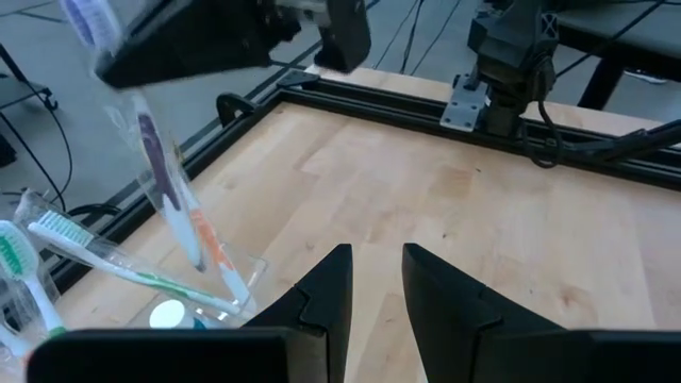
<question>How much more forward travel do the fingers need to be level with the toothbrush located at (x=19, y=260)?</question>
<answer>6 centimeters</answer>
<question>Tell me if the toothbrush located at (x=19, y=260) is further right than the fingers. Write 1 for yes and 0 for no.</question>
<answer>0</answer>
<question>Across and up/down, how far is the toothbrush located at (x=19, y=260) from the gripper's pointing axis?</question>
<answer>left 18 centimeters, down 4 centimeters</answer>
